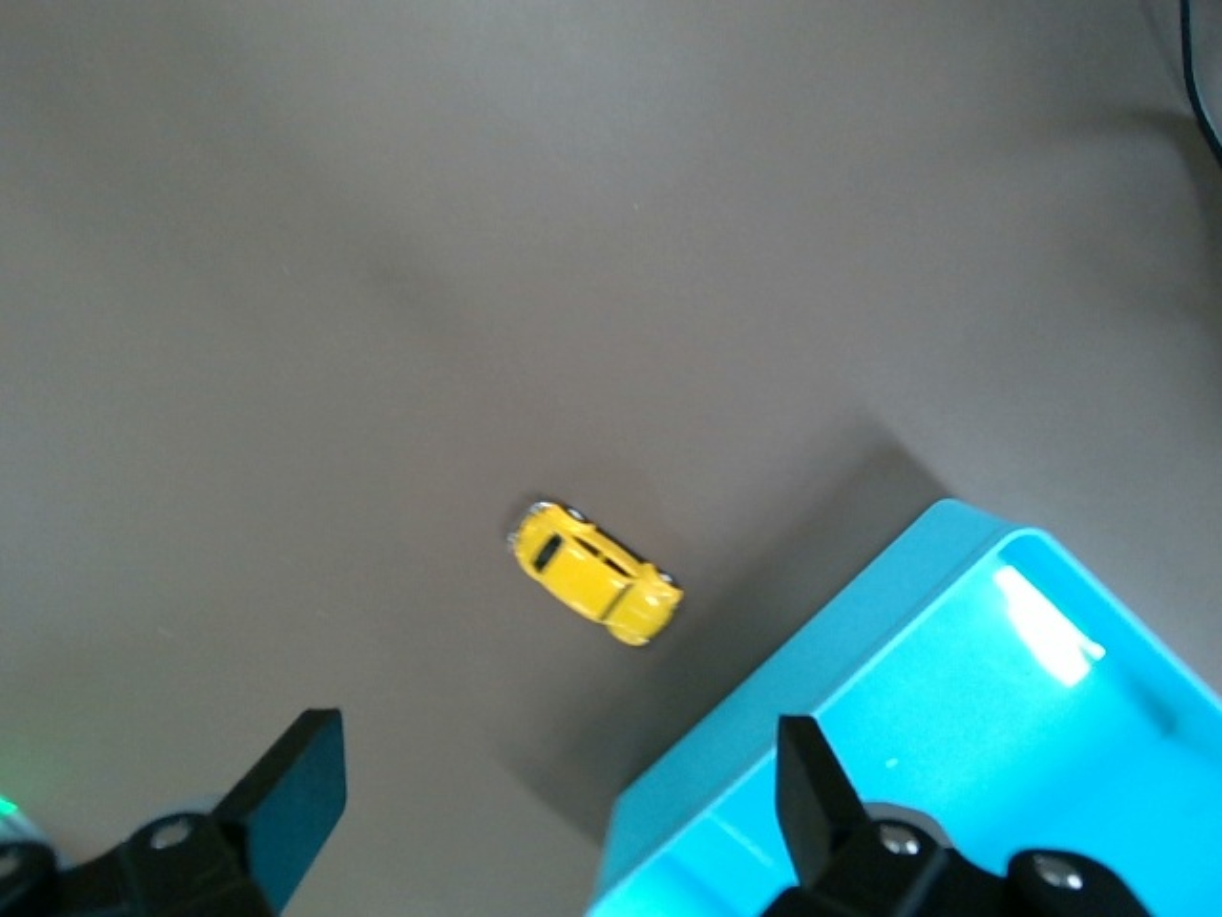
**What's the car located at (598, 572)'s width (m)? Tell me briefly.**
The car located at (598, 572) has a width of 0.05 meters.

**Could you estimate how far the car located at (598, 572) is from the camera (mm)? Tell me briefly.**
Along the camera's viewing axis, the car located at (598, 572) is 437 millimeters out.

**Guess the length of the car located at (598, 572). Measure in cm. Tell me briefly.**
The real-world length of the car located at (598, 572) comes to approximately 11 centimeters.

